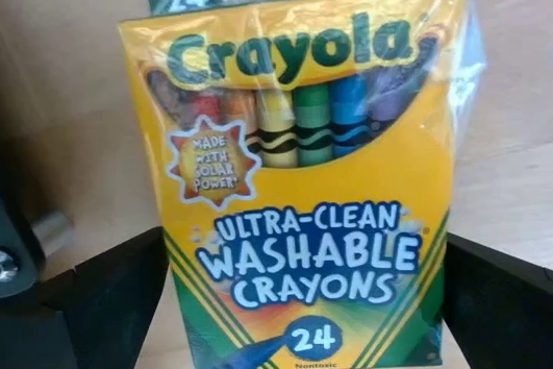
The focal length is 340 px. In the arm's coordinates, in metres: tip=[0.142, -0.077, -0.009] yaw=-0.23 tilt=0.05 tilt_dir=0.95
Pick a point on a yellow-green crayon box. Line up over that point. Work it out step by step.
Yellow-green crayon box: at (304, 242)
Going straight down, the gripper lands at: (289, 244)
Offset right in the image ≈ 0.000 m
Offset up in the image ≈ 0.014 m
Image right, in the arm's axes = (cos(yaw), sin(yaw)) = (cos(-0.23), sin(-0.23)) = (0.974, -0.228)
Image up, in the arm's axes = (-sin(yaw), cos(yaw)) = (0.228, 0.974)
Move = offset right × image right + offset up × image up = 0.000 × (0.974, -0.228) + 0.014 × (0.228, 0.974) = (0.003, 0.014) m
New position = tip + move = (0.142, -0.077) + (0.003, 0.014) = (0.145, -0.063) m
Length of the move = √(0.003² + 0.014²) = 0.014 m
Lined up already (within 0.02 m)? 0.014 < 0.02, so yes
